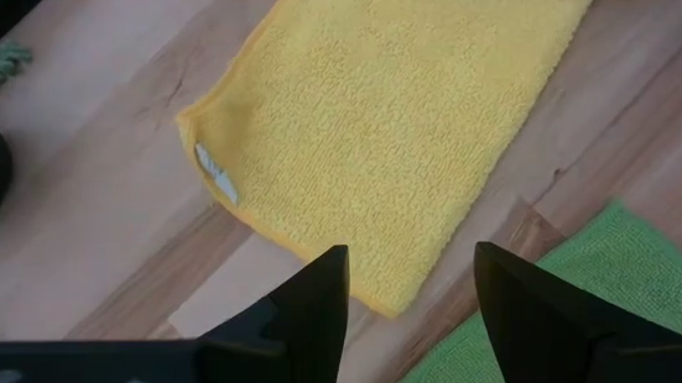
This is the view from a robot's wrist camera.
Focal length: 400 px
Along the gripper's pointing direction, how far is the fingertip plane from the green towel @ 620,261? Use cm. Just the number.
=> 7.7
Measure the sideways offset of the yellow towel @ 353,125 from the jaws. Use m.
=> 0.021 left
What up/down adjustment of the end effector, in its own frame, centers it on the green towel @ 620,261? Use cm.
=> 4.4 down
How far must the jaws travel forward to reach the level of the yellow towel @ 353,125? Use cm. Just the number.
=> 12.7
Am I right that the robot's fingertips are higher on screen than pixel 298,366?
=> yes
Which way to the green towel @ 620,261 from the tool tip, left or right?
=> right
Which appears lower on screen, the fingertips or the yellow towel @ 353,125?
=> the fingertips
